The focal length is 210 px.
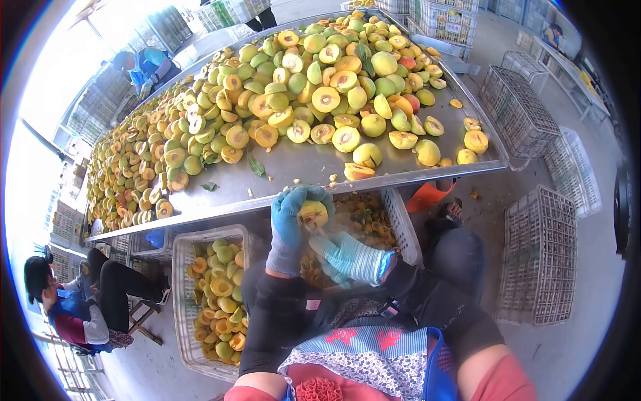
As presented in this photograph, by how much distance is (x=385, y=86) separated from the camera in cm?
41.6

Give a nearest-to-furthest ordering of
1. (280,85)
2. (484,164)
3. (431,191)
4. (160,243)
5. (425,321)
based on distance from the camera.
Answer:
(425,321)
(484,164)
(280,85)
(431,191)
(160,243)

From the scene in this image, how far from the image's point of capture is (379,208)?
717 millimetres

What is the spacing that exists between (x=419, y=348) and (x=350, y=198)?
63.2 cm

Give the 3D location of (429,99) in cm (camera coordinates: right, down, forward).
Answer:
(30.6, -29.9, 44.6)

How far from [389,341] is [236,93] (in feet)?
2.247

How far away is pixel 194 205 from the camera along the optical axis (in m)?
0.512

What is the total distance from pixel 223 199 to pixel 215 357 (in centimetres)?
63.3

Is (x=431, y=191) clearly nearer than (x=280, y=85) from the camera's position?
No

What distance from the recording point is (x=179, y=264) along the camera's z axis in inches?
24.86

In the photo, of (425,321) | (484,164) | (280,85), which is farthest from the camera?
(280,85)

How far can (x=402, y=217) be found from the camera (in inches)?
20.24

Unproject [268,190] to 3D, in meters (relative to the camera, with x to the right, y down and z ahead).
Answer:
(-0.114, -0.039, 0.461)

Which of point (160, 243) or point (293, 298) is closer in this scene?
point (293, 298)

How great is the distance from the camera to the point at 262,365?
0.242 meters

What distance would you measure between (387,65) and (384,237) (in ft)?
1.695

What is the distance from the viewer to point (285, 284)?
324mm

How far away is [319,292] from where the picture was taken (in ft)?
1.162

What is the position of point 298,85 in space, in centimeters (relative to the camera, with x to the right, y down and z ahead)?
(-4.9, -30.6, 44.8)

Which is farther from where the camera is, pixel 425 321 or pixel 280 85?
pixel 280 85

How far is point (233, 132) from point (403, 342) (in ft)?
1.874

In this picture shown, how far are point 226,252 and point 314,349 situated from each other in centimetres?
48.9

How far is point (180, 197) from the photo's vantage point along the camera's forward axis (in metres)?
0.541
